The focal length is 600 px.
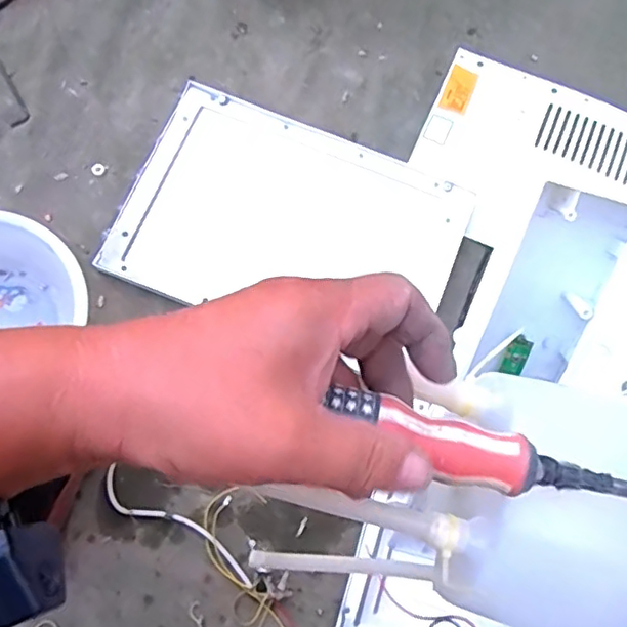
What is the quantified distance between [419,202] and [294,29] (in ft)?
1.084

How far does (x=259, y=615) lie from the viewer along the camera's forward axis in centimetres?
69.0

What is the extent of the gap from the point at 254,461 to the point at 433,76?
0.822 m

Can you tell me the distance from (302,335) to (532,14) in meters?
0.919

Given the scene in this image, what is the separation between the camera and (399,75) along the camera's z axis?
88.4 centimetres

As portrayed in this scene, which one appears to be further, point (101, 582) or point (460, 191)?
point (460, 191)

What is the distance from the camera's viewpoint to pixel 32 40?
862 mm

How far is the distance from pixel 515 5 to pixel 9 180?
0.797 m

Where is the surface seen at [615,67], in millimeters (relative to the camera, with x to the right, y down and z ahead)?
(458, -374, 904)

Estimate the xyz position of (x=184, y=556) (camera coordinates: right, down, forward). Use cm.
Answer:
(-15.2, 28.7, 70.3)

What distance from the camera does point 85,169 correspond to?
32.42 inches

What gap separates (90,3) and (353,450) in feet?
3.003

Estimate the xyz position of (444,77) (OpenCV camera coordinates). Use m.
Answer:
(0.194, -0.350, 0.882)

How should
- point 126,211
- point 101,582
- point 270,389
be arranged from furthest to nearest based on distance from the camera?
point 126,211, point 101,582, point 270,389

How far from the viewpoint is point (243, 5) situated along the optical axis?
0.888 metres

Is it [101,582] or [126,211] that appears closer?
[101,582]

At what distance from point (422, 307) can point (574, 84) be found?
805mm

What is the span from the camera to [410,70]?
2.909 feet

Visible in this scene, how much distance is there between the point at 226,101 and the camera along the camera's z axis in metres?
0.828

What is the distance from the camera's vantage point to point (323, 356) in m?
0.213

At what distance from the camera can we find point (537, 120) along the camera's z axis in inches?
33.86

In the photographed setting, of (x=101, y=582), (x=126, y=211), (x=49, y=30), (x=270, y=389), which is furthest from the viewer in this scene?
(x=49, y=30)

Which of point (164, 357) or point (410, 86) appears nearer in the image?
point (164, 357)
